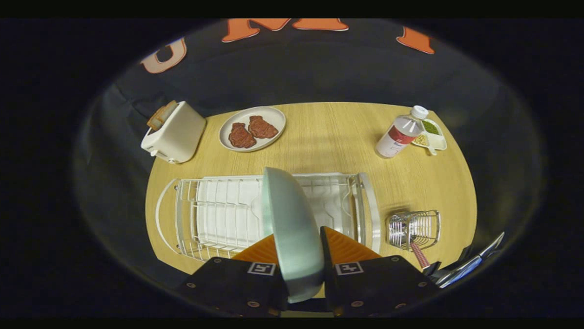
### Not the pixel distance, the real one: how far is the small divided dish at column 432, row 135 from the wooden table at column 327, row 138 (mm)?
roughly 336 mm

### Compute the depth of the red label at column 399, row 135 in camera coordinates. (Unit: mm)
roughly 252 mm

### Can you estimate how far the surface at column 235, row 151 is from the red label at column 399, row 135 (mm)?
roughly 389 mm

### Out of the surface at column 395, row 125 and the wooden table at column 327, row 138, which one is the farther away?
the wooden table at column 327, row 138

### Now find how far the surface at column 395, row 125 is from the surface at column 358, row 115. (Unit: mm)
roughly 185 mm

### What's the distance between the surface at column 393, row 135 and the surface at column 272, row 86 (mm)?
roughly 451 mm

